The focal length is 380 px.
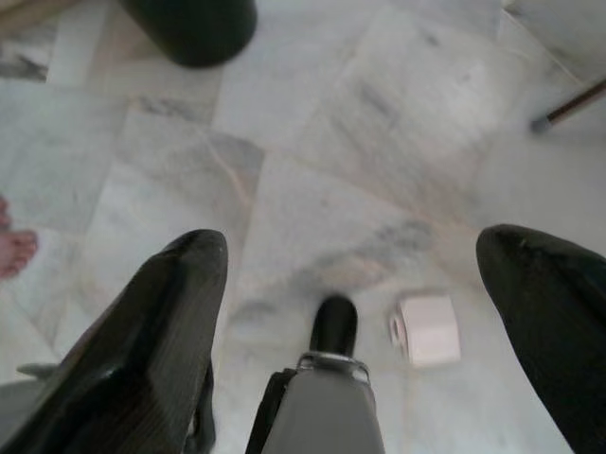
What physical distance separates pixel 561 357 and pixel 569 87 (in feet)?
2.71

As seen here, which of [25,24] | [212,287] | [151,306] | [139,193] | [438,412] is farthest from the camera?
[25,24]

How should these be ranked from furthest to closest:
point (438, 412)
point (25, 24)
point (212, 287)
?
1. point (25, 24)
2. point (438, 412)
3. point (212, 287)

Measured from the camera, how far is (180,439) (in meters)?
0.07

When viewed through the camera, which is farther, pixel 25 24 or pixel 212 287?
pixel 25 24

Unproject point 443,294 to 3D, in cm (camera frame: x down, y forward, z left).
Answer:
(12.1, 64.3, -23.8)

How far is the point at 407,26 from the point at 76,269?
2.659 ft

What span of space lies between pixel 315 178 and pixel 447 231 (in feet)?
0.82

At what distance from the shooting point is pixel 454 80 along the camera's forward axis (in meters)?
0.73

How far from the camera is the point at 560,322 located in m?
0.07

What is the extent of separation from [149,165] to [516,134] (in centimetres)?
70.6

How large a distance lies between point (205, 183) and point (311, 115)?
0.24 metres

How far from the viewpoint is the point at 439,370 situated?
62.3 centimetres

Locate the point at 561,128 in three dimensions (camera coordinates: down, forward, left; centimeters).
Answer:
(-17.1, 69.6, -47.2)

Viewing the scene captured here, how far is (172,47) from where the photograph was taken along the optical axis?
2.488 ft

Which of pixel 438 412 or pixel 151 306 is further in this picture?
pixel 438 412

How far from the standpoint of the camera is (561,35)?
2.413 ft

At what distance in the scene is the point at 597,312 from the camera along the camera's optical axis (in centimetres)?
6.1

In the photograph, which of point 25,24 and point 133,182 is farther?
point 25,24

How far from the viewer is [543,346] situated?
7.5 centimetres

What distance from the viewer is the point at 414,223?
0.67 meters

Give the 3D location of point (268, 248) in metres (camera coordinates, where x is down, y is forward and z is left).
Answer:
(0.047, 0.698, 0.060)

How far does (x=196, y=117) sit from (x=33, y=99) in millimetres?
414
